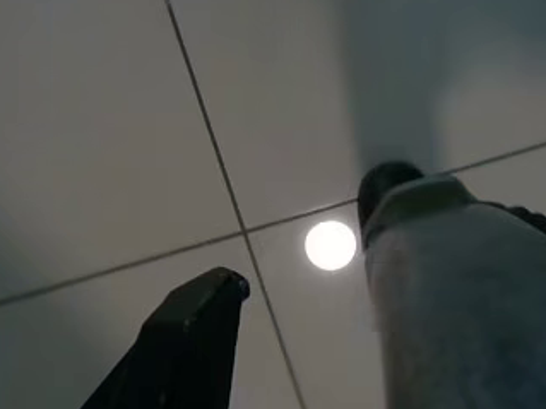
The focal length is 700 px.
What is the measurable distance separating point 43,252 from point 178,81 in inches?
7.38

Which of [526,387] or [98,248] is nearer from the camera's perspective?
[526,387]

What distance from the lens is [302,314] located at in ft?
2.075

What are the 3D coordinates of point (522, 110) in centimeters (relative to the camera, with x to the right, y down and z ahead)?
(20.8, -7.9, 56.2)

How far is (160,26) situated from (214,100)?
71 mm

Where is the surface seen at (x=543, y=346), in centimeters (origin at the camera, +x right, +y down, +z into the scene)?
(5.1, 2.7, 12.8)

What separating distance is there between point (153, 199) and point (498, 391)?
50.7 centimetres

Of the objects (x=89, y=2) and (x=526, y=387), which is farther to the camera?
(x=89, y=2)

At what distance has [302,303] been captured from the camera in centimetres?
63.0

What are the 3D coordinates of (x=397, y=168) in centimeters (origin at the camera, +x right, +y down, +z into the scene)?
(10.4, -3.0, 57.0)

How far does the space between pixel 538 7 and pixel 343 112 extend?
0.178 metres

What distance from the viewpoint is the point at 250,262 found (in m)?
0.619

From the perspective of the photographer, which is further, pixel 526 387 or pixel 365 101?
pixel 365 101

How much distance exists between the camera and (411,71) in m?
0.558

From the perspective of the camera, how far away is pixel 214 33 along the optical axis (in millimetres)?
562

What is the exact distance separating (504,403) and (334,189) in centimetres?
47.4

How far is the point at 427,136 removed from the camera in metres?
0.573

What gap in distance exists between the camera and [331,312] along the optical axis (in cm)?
63.2

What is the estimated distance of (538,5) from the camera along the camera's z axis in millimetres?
540

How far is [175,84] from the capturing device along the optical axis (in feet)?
1.894
